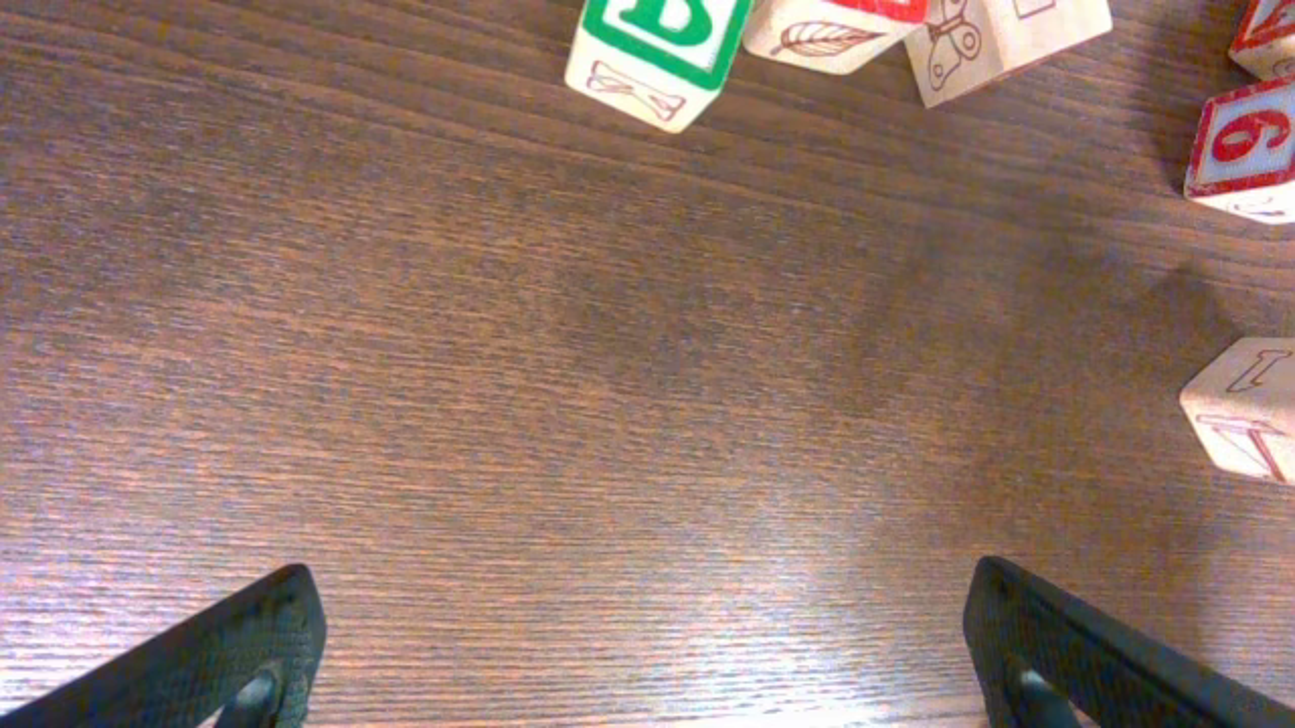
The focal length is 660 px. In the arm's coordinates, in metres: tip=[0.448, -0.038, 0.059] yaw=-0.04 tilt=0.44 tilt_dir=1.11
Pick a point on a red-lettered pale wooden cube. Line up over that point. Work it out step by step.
Red-lettered pale wooden cube: at (1243, 150)
Where the gripper would land: (594, 489)
Gap right in the picture ≈ 0.171 m
Gap up in the picture ≈ 0.088 m
Picture right, in the arm's axes = (cos(yaw), sin(yaw)) = (cos(-0.04), sin(-0.04)) = (0.999, -0.040)
Picture up, in the arm's axes = (-sin(yaw), cos(yaw)) = (0.040, 0.999)
Move = gap right × picture right + gap up × picture up = 0.171 × (0.999, -0.040) + 0.088 × (0.040, 0.999) = (0.174, 0.081) m
Goal = tip + move = (0.448, -0.038) + (0.174, 0.081) = (0.622, 0.043) m
Distance to move = √(0.174² + 0.081²) = 0.192 m
Lined up to begin with (within 0.02 m)? 0.192 ≥ 0.02, so no
